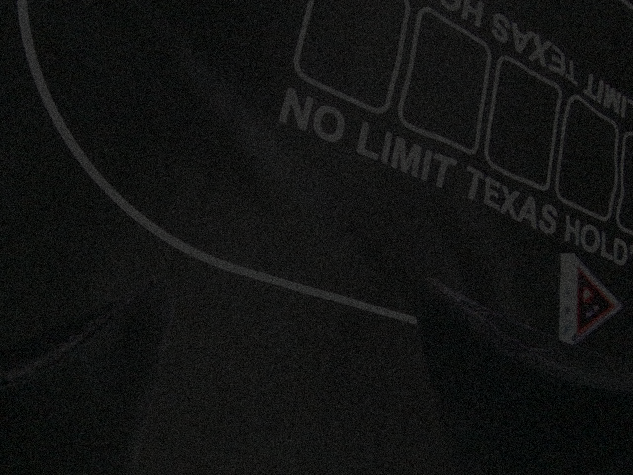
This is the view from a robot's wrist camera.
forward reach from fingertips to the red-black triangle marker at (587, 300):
9.1 centimeters
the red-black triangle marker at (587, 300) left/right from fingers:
right 23.2 centimeters
